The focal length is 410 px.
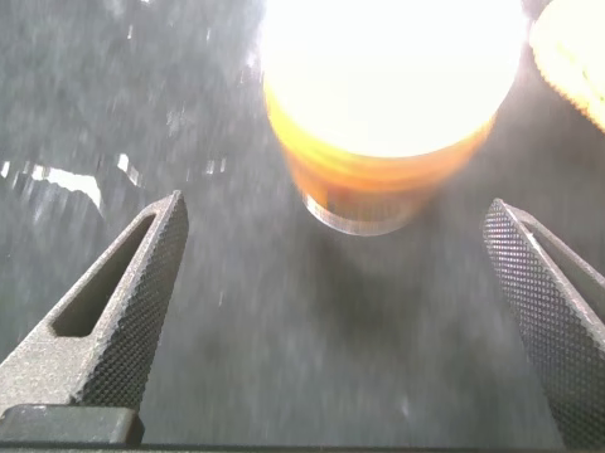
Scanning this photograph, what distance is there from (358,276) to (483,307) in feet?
0.17

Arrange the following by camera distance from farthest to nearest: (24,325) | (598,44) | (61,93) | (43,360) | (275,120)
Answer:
1. (61,93)
2. (24,325)
3. (598,44)
4. (275,120)
5. (43,360)

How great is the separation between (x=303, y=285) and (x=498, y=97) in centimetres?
10.9

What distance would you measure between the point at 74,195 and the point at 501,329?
198 mm

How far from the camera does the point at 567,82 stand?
171 mm

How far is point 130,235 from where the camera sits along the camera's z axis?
109mm

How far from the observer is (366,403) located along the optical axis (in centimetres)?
16.4

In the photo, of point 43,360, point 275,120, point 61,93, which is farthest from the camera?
point 61,93

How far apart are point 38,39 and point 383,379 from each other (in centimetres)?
23.7

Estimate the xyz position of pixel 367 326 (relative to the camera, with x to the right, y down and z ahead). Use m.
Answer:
(0.027, 0.041, 0.169)

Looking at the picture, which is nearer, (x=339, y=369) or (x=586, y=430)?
(x=586, y=430)

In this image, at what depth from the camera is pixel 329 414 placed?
0.16 meters

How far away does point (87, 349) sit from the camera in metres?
0.08

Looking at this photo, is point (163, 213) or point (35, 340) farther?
point (163, 213)

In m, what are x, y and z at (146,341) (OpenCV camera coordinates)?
(-0.038, 0.029, 0.101)

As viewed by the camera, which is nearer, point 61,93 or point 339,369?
point 339,369

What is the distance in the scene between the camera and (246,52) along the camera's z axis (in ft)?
0.65

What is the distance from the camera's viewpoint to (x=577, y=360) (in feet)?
0.28

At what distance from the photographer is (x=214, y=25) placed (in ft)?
0.67

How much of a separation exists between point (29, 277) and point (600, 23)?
259mm

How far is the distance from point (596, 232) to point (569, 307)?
10.1cm

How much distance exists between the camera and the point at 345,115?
0.302ft

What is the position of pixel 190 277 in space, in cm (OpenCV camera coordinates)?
(-4.9, 2.2, 18.0)
